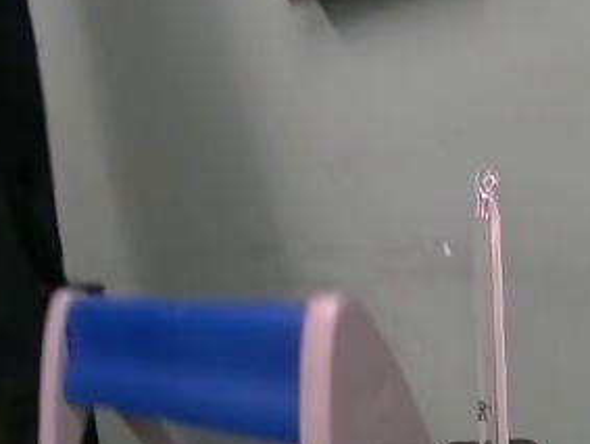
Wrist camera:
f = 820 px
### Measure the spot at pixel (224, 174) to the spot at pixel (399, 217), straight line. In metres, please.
About 0.314 m apart.

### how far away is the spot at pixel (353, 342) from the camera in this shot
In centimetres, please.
It's roughly 40.4 cm from the lens.

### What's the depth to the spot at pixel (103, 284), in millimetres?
I'd say 1475 mm.

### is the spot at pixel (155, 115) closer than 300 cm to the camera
yes

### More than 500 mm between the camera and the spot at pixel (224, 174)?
yes

